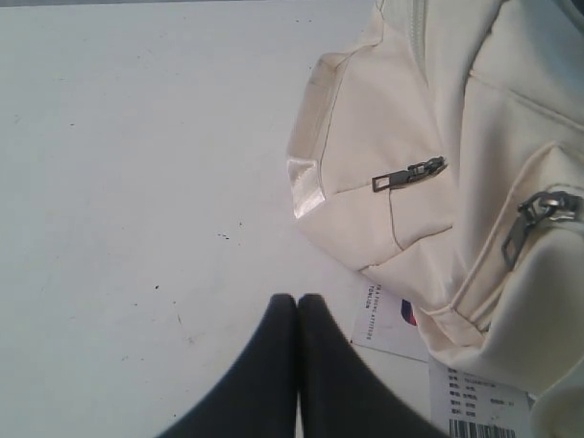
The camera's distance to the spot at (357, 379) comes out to 8 cm.
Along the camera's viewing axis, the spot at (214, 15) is 59 cm out.
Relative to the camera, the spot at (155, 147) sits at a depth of 37 cm.
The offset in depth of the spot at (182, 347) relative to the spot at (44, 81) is -22 cm.
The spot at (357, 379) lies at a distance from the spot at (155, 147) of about 33 cm.
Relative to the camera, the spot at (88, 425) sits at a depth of 21 cm.
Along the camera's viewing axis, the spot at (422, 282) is 21 cm out.
